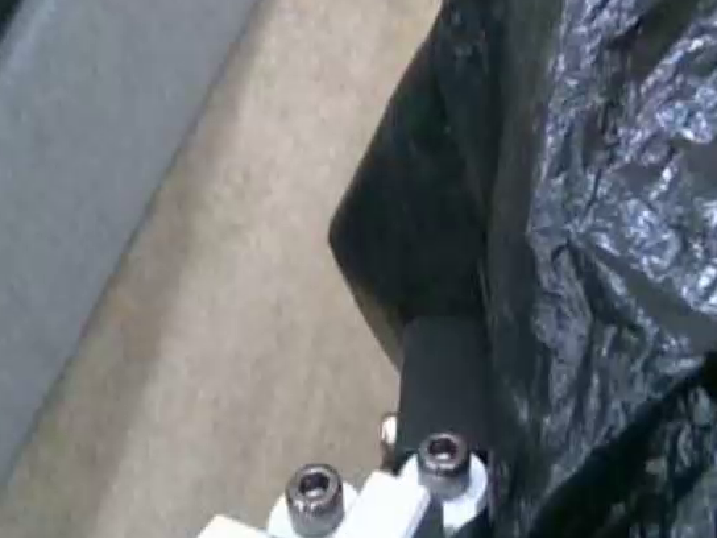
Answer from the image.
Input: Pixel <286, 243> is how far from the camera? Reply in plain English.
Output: Maybe 56 cm.
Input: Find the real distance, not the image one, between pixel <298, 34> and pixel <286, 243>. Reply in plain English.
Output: Just about 18 cm.
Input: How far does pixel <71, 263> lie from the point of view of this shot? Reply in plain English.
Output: It's 51 cm away.
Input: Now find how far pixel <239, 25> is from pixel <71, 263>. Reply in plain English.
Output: approx 24 cm
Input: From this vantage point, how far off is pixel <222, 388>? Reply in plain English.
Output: Roughly 51 cm.
